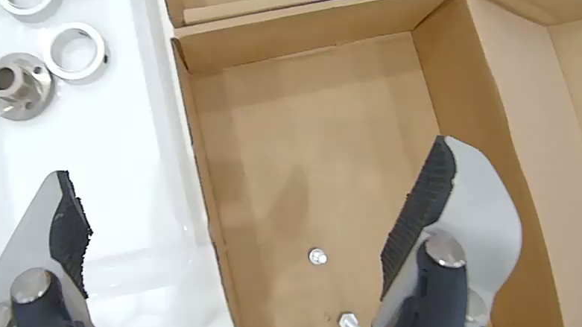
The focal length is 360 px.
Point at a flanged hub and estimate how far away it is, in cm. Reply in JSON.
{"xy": [17, 86], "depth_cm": 27.3}
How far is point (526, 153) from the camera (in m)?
0.254
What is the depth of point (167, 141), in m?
0.295
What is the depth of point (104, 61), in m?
0.295
